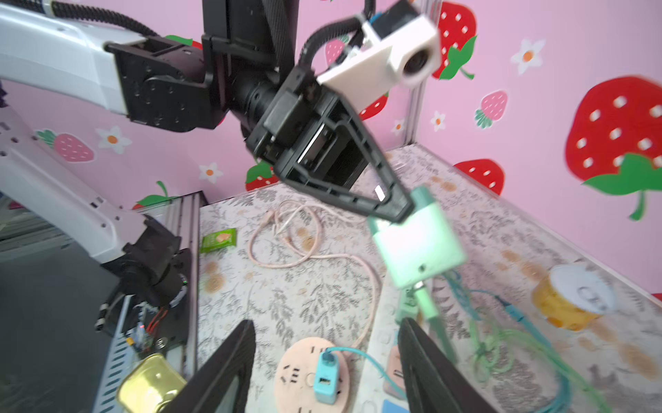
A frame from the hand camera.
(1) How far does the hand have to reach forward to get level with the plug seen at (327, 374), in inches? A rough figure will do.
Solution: Still 4 in.
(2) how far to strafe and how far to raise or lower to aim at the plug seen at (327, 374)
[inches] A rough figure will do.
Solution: Go 0 in to the right and 8 in down.
